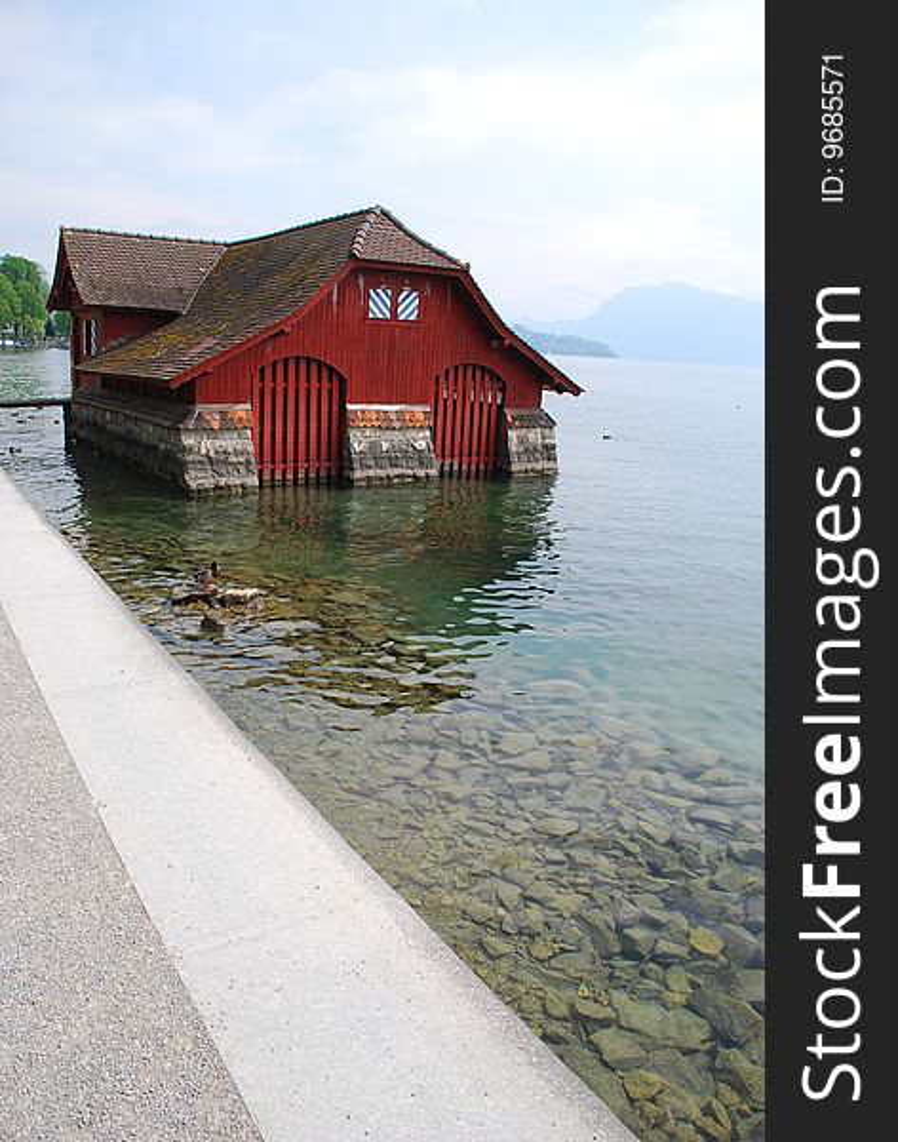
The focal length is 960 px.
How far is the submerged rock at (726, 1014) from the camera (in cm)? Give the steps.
Opposite edges: (693, 993), (760, 1036)
Real span ~ 40.6 cm
Span in the image = sqrt((760 - 693)**2 + (1036 - 993)**2) = 80 px
Distance from the camera = focal length * real span / span in the image = 960 * 40.6 / 80 = 487.2 cm
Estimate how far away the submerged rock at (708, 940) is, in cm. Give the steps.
Opposite edges: (689, 942), (723, 942)
Real span ~ 19.8 cm
Span in the image = 723 - 689 = 34 px
Distance from the camera = focal length * real span / span in the image = 960 * 19.8 / 34 = 559.1 cm
